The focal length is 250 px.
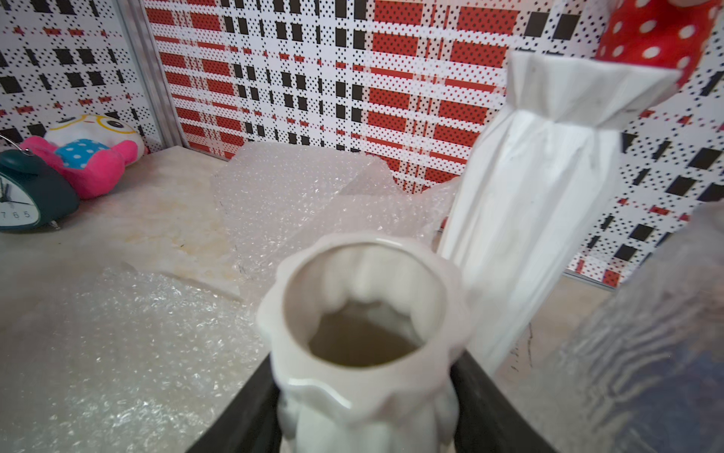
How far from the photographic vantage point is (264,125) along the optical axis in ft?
1.709

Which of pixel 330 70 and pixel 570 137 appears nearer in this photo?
pixel 570 137

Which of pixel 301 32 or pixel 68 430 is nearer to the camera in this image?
pixel 68 430

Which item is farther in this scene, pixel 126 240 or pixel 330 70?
pixel 330 70

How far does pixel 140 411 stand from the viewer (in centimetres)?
19.7

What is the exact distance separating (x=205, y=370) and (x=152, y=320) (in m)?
0.086

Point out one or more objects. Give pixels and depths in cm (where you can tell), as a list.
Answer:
- tall white ribbed vase (537,220): 13.7 cm
- short white ribbed vase (366,309)

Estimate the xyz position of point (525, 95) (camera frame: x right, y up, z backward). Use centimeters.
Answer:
(8.3, 6.1, -13.0)

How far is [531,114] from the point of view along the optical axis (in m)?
0.129

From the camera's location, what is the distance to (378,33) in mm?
367

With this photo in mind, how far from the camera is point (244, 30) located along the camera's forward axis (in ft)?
1.443

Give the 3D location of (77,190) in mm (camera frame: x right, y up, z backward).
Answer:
(-435, 46, -383)

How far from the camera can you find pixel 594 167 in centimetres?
12.0

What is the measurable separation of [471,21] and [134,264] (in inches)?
20.08

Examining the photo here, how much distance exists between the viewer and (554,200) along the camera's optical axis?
13.0 cm

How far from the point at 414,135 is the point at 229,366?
0.378 meters

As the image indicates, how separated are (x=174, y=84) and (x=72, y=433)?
60.6 centimetres

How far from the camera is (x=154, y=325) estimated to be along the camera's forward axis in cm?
25.2
